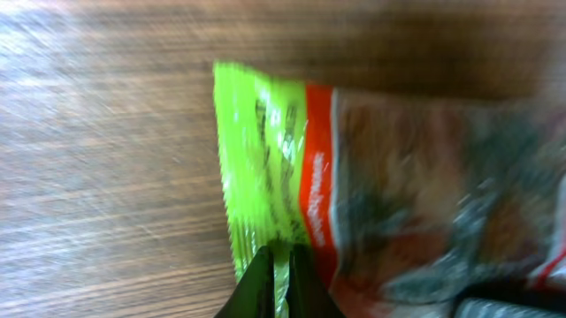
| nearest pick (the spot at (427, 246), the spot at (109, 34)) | the spot at (109, 34) |
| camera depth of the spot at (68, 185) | 80 millimeters |
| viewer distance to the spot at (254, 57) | 80 millimeters |
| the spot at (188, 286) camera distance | 100 millimeters |
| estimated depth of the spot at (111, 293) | 95 millimeters |
